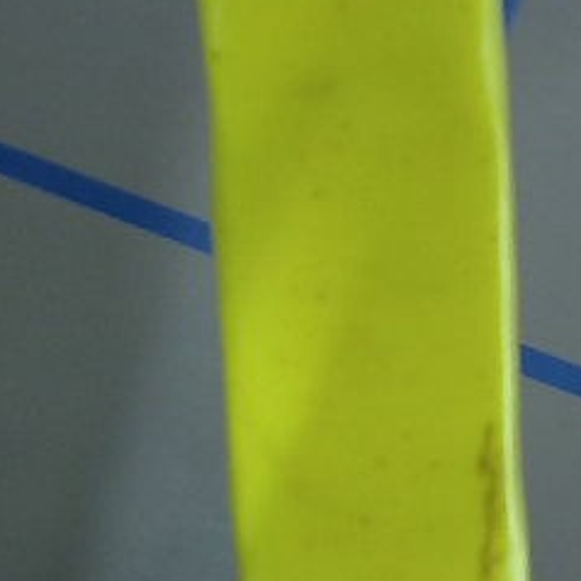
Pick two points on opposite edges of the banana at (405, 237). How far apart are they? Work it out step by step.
Actual size: about 3.6 cm
Edge pixels: (217, 250), (510, 231)
Size in pixels = sqrt((510 - 217)^2 + (250 - 231)^2) = 294 px
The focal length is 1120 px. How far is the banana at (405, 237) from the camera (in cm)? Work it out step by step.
Depth = focal length * actual size / size in pixels = 1120 * 3.6 / 294 = 13.7 cm
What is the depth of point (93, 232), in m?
0.380
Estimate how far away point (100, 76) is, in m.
0.373
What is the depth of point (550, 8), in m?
0.366
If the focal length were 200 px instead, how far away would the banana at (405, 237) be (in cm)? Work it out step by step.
Depth = focal length * actual size / size in pixels = 200 * 3.6 / 294 = 2.4 cm
